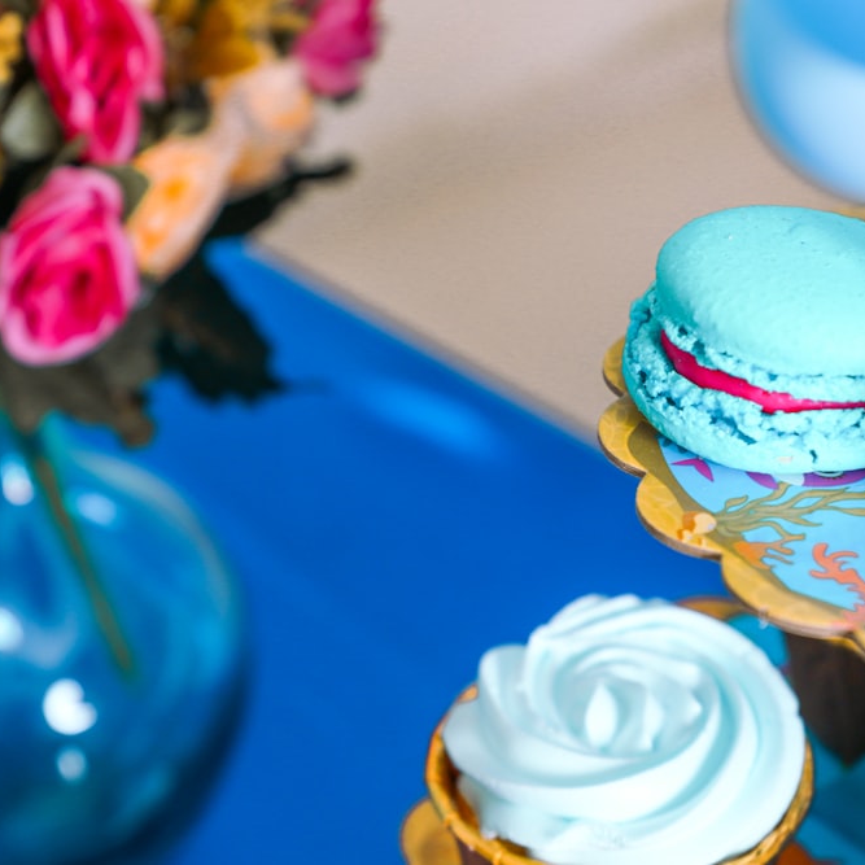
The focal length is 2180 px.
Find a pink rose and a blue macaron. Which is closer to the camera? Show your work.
Pink rose: at (64, 269), depth ≈ 41.0 cm
Blue macaron: at (793, 341), depth ≈ 32.7 cm
Depths: 32.7 < 41.0
Answer: blue macaron
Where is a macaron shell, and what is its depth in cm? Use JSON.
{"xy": [773, 431], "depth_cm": 33.3}
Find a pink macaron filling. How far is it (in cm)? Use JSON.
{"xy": [746, 388], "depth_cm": 33.3}
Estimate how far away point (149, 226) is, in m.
0.43
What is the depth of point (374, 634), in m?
0.61
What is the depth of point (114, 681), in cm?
52.4
